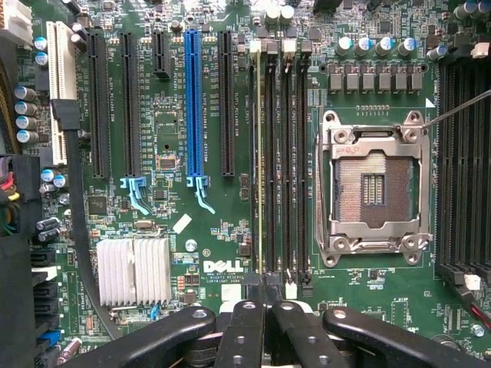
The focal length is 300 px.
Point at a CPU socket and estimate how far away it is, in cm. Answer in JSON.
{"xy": [372, 168], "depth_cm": 19.7}
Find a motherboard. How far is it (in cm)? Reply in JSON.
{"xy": [251, 142], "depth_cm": 19.7}
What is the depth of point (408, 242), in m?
0.199
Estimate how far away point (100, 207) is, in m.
0.200
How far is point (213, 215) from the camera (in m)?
0.201
